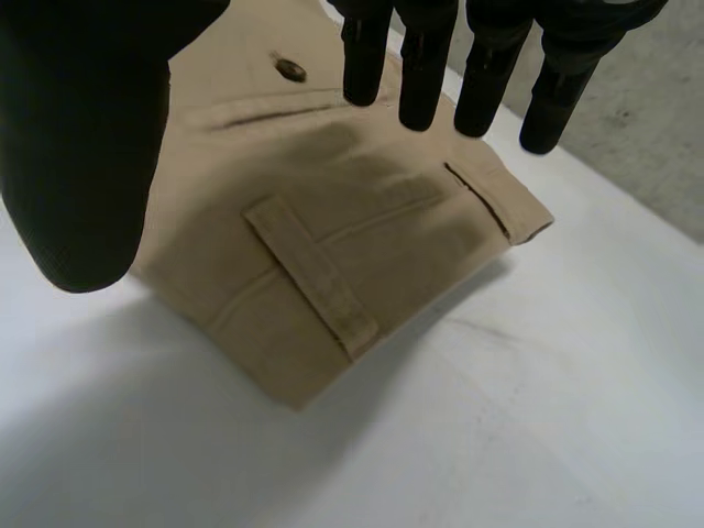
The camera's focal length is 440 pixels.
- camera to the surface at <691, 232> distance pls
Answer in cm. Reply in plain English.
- The scene depth at the surface at <691, 232> is 56.5 centimetres.
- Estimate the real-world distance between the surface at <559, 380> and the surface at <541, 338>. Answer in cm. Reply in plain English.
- The vector from the surface at <559, 380> to the surface at <541, 338> has a length of 2.5 centimetres.
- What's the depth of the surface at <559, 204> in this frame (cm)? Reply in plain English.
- The distance from the camera to the surface at <559, 204> is 42.6 centimetres.
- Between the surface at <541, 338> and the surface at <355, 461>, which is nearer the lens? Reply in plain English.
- In the depth comparison of the surface at <355, 461> and the surface at <541, 338>, the closer one is the surface at <355, 461>.
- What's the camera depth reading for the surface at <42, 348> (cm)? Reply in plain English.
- The camera sees the surface at <42, 348> at a depth of 14.3 centimetres.
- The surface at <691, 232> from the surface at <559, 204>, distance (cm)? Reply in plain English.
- The Euclidean distance from the surface at <691, 232> to the surface at <559, 204> measures 28.1 centimetres.
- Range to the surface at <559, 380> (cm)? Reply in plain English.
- The surface at <559, 380> appears at a camera distance of 23.0 centimetres.
